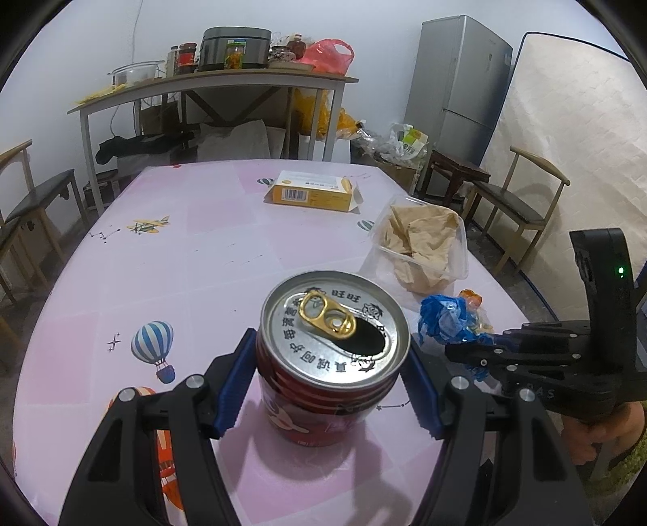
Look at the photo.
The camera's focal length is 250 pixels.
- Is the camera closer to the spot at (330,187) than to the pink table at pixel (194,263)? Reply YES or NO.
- NO
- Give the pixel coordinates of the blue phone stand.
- I'd need a view that shows the blue phone stand, and this one doesn't.
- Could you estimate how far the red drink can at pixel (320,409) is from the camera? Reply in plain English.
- Somewhere near 0.085 m.
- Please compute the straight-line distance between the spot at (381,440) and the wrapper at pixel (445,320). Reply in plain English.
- Roughly 0.095 m.
